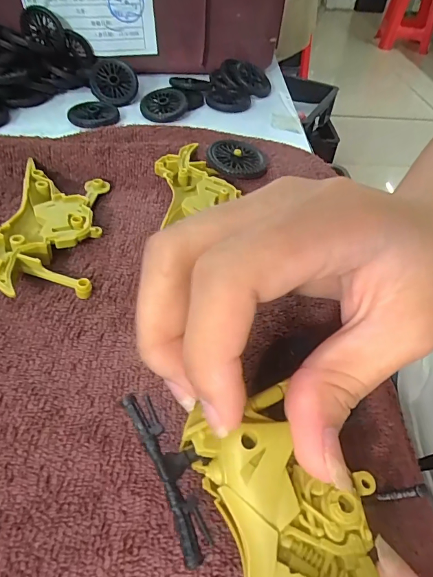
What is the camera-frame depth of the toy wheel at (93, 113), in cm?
30.4
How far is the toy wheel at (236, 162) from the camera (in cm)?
24.8
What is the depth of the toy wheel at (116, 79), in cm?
32.8
